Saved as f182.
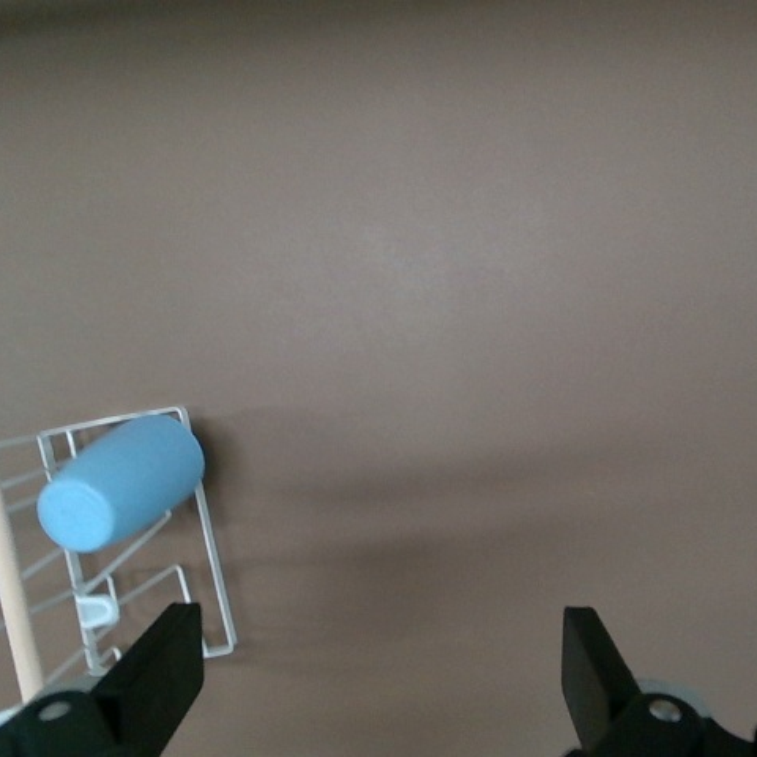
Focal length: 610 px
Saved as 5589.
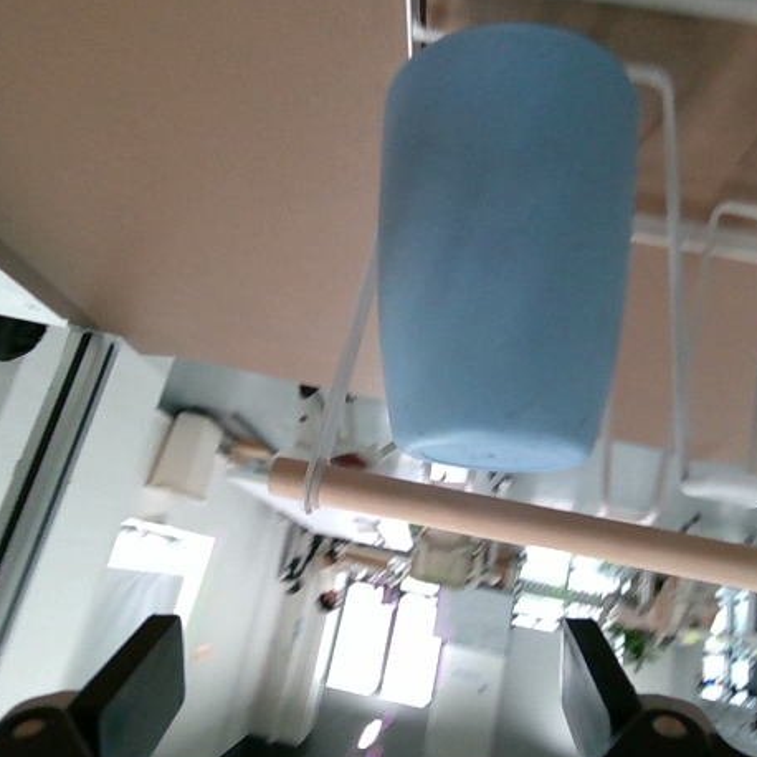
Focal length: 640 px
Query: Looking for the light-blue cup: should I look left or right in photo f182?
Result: left
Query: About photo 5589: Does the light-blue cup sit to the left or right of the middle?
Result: right
